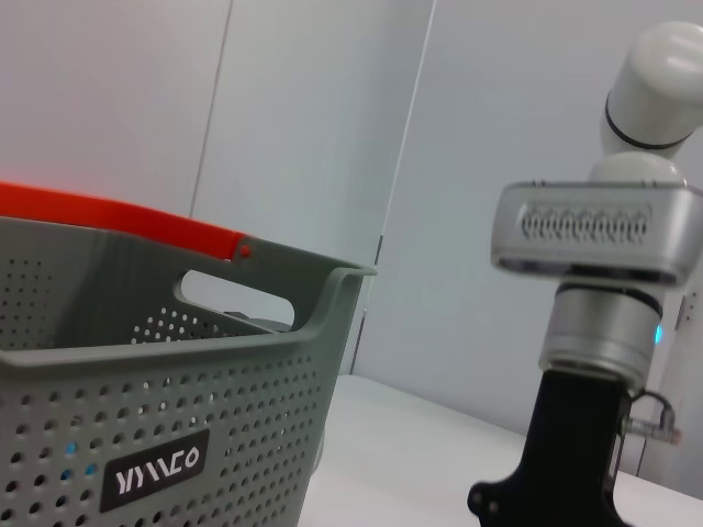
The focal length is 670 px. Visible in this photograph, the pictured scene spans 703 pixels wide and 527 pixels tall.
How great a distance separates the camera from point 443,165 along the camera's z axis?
0.918 meters

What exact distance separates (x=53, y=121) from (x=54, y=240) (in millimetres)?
87

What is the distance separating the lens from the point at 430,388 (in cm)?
92.3

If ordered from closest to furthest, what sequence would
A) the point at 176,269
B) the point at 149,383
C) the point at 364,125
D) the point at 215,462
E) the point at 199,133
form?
the point at 149,383, the point at 215,462, the point at 176,269, the point at 199,133, the point at 364,125

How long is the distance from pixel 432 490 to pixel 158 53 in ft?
1.449

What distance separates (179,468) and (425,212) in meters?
0.681

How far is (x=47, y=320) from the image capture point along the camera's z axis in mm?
506

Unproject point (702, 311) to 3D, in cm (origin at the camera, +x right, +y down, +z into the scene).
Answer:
(41.8, 5.1, 78.9)

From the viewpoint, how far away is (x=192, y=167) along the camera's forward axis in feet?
2.010

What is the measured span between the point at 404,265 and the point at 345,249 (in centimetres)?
10.8

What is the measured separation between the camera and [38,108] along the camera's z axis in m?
0.476

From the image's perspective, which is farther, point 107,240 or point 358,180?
point 358,180

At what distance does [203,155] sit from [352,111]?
0.252 metres

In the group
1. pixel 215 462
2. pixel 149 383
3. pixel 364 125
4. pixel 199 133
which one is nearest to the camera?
pixel 149 383

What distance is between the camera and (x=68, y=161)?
50.5 centimetres

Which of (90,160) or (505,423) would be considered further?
(505,423)

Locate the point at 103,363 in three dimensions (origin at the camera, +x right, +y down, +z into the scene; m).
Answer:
(-0.086, 0.034, 0.239)

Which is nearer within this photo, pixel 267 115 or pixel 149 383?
pixel 149 383

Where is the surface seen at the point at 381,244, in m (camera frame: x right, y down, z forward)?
(0.053, -0.034, 0.958)

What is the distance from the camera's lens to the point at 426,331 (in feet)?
3.040

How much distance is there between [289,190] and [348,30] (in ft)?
0.647

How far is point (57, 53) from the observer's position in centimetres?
47.8

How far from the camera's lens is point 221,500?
1.074ft
